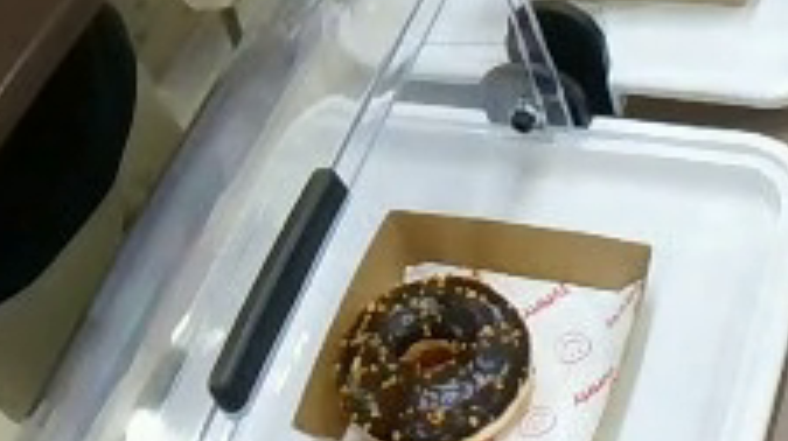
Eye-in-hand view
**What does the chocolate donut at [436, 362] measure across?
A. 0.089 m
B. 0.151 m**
A.

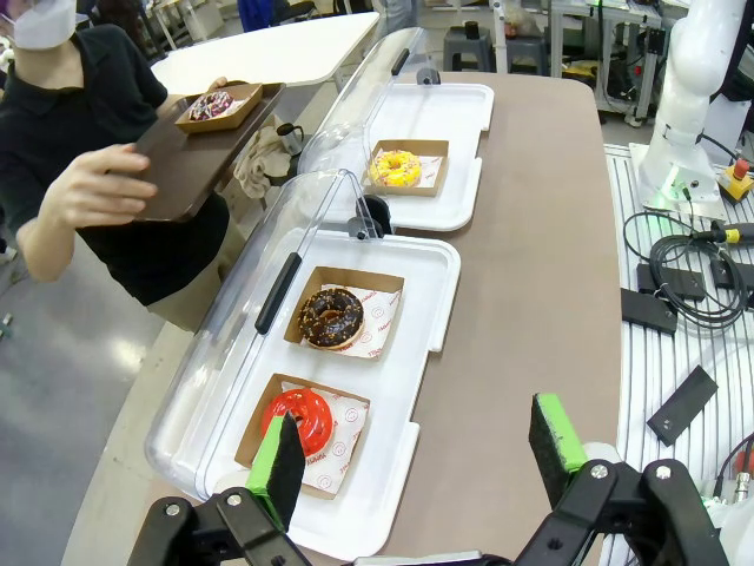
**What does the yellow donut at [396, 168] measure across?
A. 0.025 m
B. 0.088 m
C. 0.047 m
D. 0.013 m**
B.

